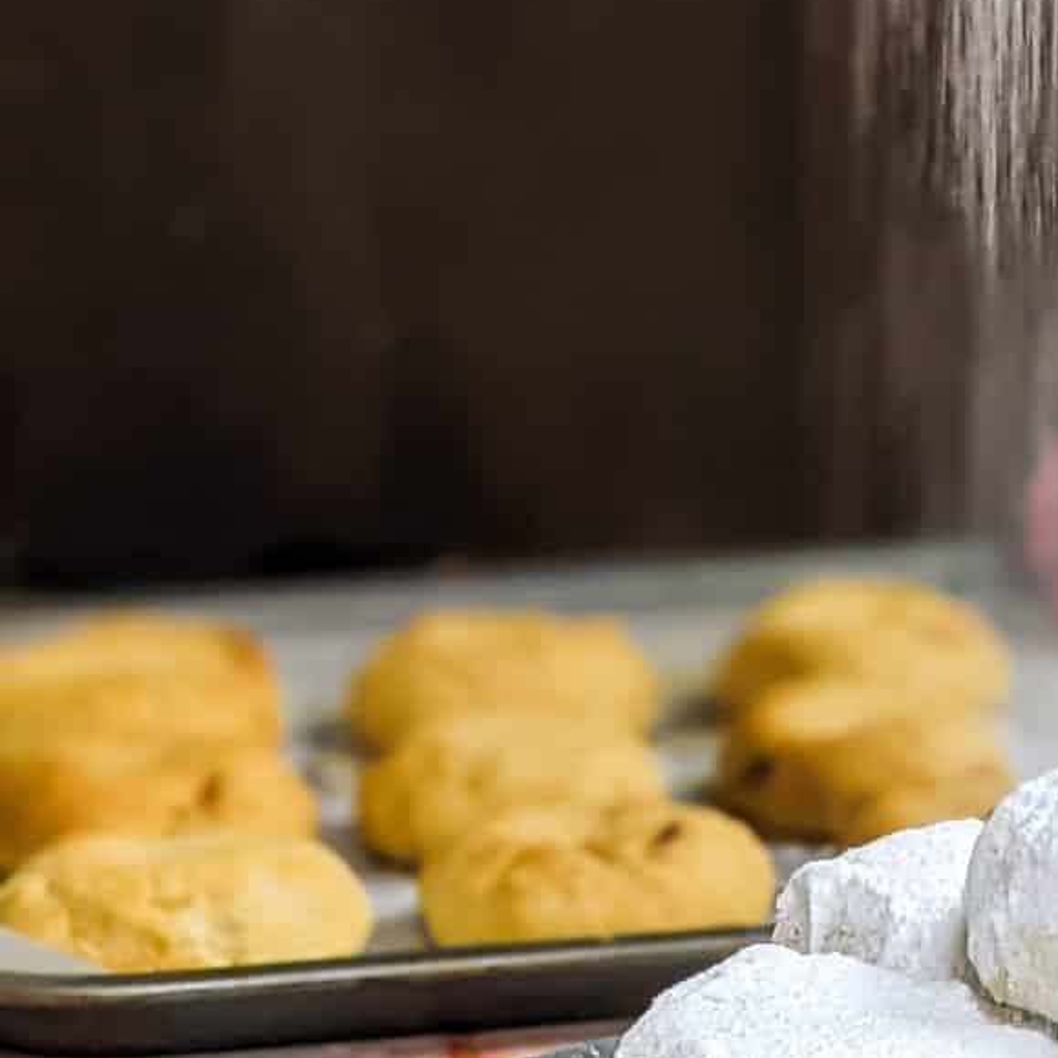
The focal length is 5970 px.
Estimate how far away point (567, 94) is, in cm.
94.7
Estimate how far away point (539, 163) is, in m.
0.953
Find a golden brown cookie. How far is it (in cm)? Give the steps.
Location: (598, 874)
Edges: (419, 887), (773, 865)
Span in the image = sqrt((773 - 419)^2 + (887 - 865)^2) = 355 px
True span ≈ 4.6 cm
Depth = focal length * true span / span in the image = 5970 * 4.6 / 355 = 77.4 cm
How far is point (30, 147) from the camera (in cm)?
90.1
